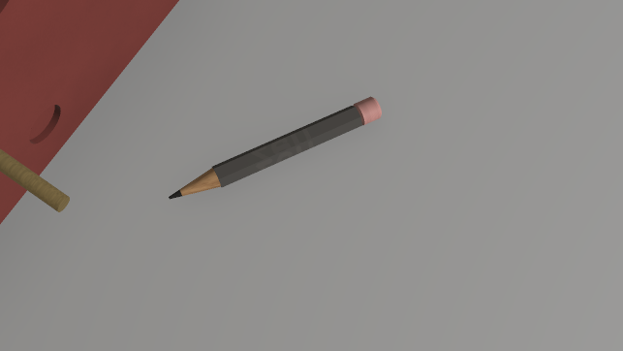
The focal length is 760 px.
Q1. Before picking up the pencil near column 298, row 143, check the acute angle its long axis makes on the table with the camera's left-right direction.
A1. Around 26 deg.

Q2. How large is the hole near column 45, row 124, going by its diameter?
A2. Around 0.018 metres.

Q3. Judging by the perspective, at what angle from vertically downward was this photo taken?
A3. Around 17 deg.

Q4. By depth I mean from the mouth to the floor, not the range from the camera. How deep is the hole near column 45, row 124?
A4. Around 0.003 metres.

